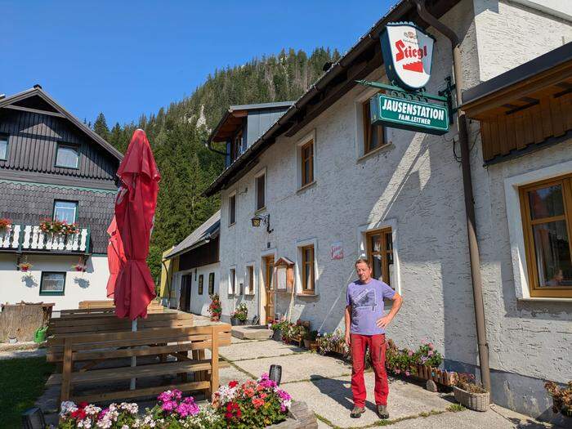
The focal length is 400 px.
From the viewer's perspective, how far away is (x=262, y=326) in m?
12.2

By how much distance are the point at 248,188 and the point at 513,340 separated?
1118 cm

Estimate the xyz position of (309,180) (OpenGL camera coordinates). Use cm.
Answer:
(61, 88, -1042)

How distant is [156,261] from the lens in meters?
31.8

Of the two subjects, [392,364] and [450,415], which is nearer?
[450,415]

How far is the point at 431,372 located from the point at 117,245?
744 centimetres

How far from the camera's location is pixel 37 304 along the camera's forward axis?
1107cm

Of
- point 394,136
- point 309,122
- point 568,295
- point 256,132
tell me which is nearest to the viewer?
point 568,295

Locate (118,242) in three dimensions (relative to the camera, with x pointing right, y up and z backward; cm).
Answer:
(-400, -67, -952)

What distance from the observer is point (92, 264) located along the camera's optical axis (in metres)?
15.9

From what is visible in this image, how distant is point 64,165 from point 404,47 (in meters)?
15.1

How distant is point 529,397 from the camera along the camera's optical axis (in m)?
4.38

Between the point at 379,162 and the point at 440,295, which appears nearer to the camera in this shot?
the point at 440,295

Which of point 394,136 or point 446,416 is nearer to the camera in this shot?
point 446,416

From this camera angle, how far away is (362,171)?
25.6ft

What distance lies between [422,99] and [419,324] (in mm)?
3370

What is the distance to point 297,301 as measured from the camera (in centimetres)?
1020

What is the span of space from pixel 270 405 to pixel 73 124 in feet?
53.2

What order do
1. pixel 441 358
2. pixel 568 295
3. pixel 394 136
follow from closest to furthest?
pixel 568 295
pixel 441 358
pixel 394 136

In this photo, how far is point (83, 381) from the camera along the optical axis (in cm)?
418

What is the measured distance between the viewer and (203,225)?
26.0 m

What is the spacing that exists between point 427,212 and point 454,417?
2849mm

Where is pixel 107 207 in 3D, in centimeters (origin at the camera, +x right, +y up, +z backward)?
(-740, 27, -1647)
